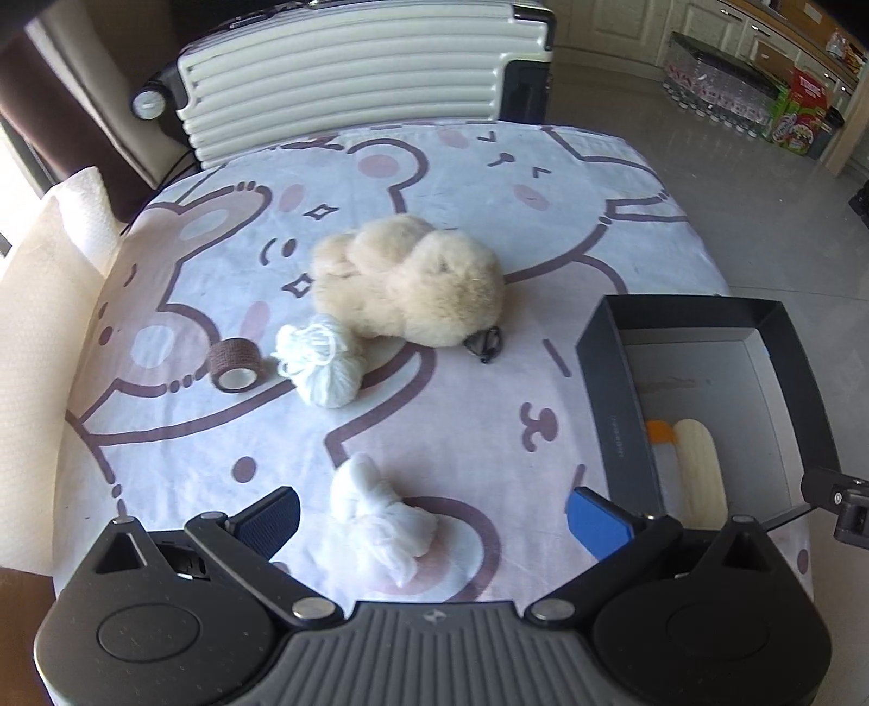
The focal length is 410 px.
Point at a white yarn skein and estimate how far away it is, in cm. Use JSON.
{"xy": [321, 356], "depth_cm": 25.5}
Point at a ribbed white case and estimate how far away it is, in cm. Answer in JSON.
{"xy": [285, 77], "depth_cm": 34.3}
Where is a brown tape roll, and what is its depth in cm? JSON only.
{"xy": [233, 359], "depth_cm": 26.8}
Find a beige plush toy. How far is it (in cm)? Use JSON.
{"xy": [405, 278], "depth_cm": 24.9}
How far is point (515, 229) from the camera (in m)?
0.351
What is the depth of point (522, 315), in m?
0.311
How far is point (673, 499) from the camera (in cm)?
21.8
